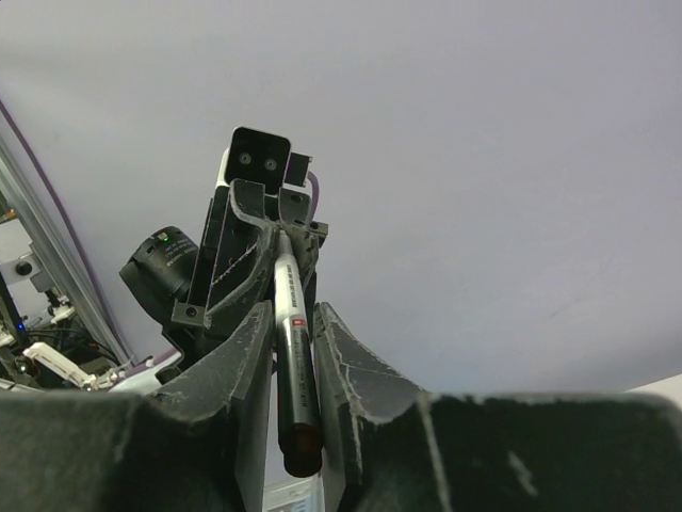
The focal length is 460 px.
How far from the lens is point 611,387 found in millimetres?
840

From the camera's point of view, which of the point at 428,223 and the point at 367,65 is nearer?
the point at 367,65

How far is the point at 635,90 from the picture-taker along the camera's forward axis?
68.8 centimetres

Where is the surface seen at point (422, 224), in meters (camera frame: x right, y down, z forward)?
(0.126, -0.049, 0.738)

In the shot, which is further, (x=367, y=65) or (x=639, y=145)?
(x=639, y=145)

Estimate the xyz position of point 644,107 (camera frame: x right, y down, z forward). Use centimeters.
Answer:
(42.9, -21.2, 69.6)

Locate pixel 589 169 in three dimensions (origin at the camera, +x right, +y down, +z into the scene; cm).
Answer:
(36.9, -12.9, 72.1)

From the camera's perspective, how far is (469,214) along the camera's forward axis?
2.415 feet

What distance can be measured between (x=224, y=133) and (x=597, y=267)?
622 mm

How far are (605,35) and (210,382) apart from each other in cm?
76.9

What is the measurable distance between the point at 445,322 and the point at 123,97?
0.624 meters

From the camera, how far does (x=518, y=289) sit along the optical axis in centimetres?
77.8

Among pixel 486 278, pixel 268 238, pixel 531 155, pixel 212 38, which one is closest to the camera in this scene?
pixel 268 238

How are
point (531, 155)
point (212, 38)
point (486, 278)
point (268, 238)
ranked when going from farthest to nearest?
point (486, 278), point (531, 155), point (212, 38), point (268, 238)

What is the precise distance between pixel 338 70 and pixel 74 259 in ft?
1.697

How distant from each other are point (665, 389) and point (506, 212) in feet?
1.208

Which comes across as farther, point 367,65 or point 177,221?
point 177,221

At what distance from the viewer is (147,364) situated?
470 mm

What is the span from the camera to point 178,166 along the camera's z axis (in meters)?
0.696

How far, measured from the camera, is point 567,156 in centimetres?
71.4

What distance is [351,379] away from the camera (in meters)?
0.085

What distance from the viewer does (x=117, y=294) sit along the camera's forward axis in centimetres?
75.3

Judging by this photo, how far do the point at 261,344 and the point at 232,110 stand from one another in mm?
632
